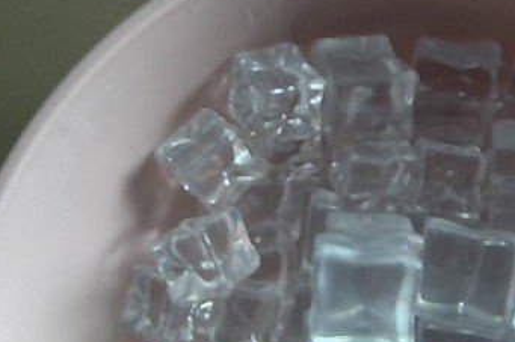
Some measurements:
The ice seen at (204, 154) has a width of 2 cm.
